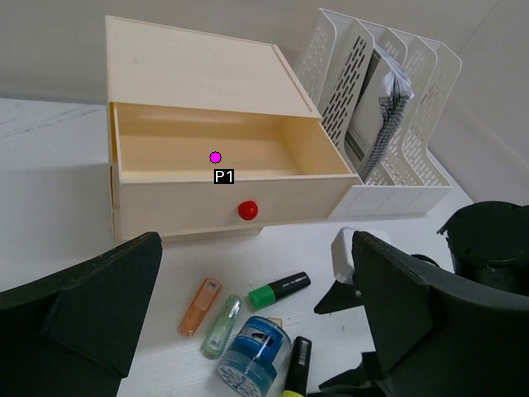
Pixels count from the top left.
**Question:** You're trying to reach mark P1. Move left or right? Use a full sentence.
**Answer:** The side of the gripper that mark P1 is on is the left.

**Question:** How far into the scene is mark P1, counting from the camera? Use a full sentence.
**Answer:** In camera coordinates, mark P1 has a depth of 380 millimeters.

